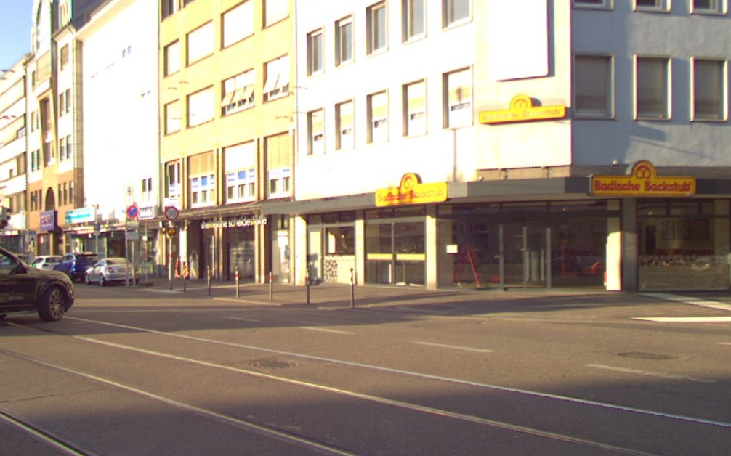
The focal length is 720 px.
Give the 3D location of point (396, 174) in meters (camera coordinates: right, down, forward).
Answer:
(0.95, -1.73, 24.61)

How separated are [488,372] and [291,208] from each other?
1807 cm

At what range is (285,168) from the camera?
30.0m

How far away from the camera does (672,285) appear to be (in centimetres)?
2240

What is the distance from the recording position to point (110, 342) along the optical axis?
11650 millimetres

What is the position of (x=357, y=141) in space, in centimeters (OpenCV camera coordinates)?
(-35, -297, 2617)

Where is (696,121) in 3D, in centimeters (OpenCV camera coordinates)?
(939, -296, 2258)

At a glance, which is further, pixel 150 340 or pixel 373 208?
pixel 373 208

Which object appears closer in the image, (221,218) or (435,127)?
(435,127)

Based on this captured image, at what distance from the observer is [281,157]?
30325 mm

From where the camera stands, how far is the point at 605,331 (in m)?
14.3

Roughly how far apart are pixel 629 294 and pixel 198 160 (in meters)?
22.1

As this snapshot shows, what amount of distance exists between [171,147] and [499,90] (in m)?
21.5

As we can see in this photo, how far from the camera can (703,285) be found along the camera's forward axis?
22.6m

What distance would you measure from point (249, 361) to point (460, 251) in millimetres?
14746

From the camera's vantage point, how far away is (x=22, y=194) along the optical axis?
6007 centimetres

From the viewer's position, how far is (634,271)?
2185cm

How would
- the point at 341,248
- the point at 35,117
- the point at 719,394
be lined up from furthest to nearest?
the point at 35,117 > the point at 341,248 > the point at 719,394

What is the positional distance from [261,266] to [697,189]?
17054mm

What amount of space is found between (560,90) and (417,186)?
4.70 metres

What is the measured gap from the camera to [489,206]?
76.7 ft

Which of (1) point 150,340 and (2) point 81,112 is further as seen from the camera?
(2) point 81,112

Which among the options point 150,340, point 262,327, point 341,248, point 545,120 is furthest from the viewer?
point 341,248
